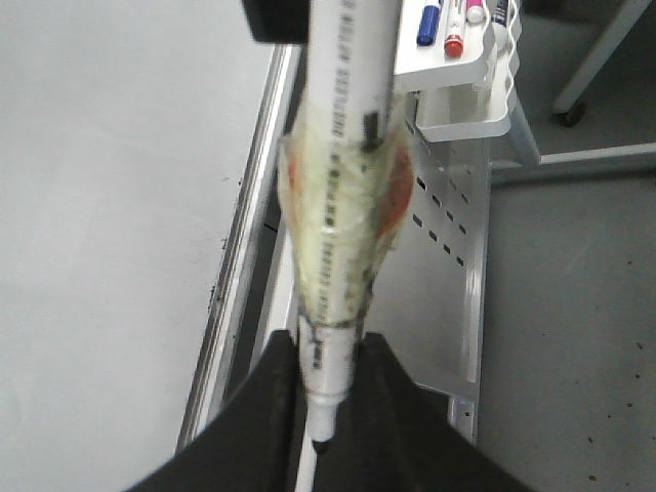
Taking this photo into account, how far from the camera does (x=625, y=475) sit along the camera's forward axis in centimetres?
79.7

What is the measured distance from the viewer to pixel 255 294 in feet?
0.90

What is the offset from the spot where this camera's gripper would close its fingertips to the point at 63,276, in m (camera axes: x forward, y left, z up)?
(0.067, 0.095, 0.015)

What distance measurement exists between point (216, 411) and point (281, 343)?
15.2cm

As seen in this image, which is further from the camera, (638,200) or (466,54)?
(638,200)

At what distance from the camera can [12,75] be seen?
171 millimetres

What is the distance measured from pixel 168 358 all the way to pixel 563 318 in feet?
2.87

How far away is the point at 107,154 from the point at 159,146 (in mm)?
26

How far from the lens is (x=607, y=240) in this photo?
946 mm

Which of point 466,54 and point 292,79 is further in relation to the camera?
point 466,54

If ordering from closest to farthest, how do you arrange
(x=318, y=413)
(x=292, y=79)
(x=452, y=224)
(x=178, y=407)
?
(x=318, y=413) → (x=178, y=407) → (x=292, y=79) → (x=452, y=224)

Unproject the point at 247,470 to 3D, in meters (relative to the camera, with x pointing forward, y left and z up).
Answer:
(0.064, 0.010, -0.031)

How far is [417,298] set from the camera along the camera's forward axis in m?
0.48

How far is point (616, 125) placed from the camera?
3.308 ft

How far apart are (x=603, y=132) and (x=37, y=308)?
1.08 meters

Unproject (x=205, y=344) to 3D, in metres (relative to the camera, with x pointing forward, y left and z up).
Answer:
(0.238, 0.058, -0.056)

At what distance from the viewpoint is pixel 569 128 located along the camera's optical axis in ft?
3.47

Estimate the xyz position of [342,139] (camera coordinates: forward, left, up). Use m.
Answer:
(0.084, -0.002, 0.014)

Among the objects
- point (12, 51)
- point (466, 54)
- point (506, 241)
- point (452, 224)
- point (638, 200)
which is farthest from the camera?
point (506, 241)

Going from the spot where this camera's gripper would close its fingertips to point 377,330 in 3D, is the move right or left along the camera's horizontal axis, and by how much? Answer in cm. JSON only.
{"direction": "right", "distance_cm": 4.0}

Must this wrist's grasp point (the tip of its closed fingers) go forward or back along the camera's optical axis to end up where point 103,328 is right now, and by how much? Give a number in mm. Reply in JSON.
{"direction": "forward", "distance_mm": 79}

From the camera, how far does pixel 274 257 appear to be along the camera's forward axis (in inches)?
11.59

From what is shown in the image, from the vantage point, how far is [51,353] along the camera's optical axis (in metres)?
0.18

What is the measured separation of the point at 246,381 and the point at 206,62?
0.20 m

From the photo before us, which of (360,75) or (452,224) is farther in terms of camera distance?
(452,224)

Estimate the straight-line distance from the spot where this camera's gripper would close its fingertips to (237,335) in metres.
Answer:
0.14

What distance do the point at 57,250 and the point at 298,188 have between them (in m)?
0.13
